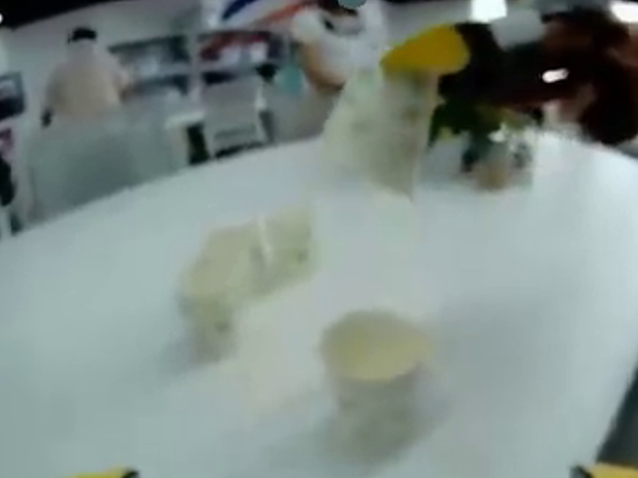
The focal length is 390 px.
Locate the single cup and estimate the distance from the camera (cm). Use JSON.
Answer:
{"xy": [375, 368], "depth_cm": 23.2}

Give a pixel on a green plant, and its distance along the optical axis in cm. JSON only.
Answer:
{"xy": [478, 140], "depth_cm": 84.3}

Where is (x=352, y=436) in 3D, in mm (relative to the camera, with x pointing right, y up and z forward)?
(25, -155, 281)

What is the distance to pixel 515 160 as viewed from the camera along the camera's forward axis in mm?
831

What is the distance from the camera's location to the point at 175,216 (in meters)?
0.792

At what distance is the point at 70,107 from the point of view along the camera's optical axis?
6.690 ft

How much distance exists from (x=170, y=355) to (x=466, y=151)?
82.4 cm

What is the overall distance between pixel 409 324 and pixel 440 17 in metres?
6.399

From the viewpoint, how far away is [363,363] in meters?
0.237

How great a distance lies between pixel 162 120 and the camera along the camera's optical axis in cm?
111.7

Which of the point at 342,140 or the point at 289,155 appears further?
the point at 289,155

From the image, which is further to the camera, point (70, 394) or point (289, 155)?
point (289, 155)

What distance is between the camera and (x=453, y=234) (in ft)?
2.024

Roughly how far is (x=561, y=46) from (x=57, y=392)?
53.5 centimetres

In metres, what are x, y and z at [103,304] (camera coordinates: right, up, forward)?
(-0.308, -0.080, 0.492)

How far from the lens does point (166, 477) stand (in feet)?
0.816

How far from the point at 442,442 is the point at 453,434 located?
0.50 inches

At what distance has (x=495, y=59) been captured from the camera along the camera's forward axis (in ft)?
0.658
